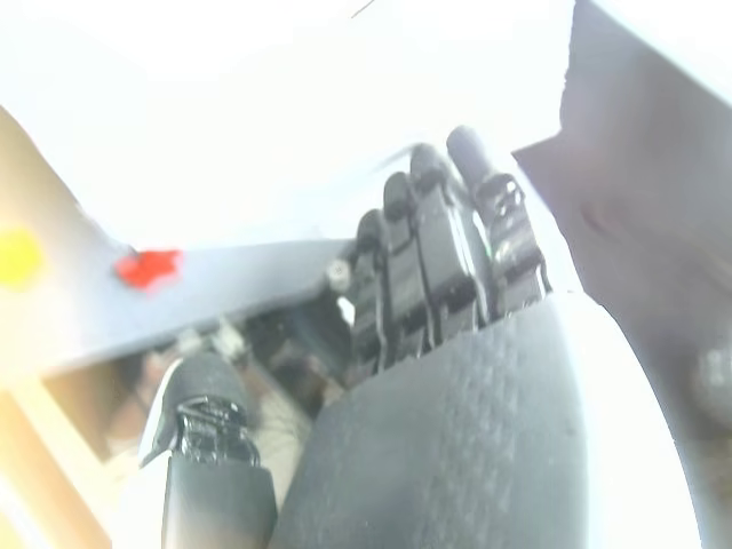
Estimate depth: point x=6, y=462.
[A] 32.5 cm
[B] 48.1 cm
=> [B] 48.1 cm
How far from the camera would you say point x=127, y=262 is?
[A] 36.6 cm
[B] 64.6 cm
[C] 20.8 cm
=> [A] 36.6 cm
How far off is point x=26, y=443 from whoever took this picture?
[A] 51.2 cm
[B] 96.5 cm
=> [A] 51.2 cm
